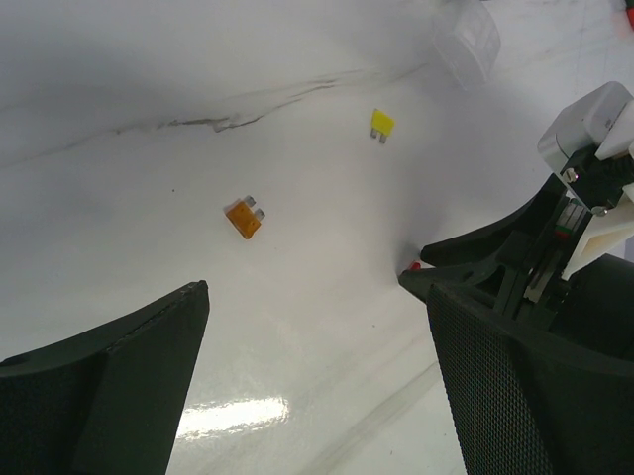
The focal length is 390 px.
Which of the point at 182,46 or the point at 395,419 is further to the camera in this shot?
the point at 395,419

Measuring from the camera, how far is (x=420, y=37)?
305mm

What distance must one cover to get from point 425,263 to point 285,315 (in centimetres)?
13.5

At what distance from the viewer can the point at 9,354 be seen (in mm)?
161

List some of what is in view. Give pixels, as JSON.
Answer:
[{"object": "clear cover", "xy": [466, 40]}]

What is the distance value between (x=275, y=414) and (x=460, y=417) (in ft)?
0.505

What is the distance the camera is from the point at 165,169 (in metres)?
0.195

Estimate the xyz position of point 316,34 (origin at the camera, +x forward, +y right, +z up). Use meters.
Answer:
(0.246, 0.000, 0.131)

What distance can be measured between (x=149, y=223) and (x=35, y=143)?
0.057 metres

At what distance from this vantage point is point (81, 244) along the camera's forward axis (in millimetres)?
175

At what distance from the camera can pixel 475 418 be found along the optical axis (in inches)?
3.94

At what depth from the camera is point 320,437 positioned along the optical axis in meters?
0.261

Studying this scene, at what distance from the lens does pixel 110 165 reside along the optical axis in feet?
0.591

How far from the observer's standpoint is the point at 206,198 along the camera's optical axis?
0.683ft

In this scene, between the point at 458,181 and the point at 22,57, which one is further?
the point at 458,181

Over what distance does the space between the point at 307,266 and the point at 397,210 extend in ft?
0.304

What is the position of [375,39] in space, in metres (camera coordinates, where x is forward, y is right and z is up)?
(0.276, 0.042, 0.144)

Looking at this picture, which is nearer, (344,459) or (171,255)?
(171,255)
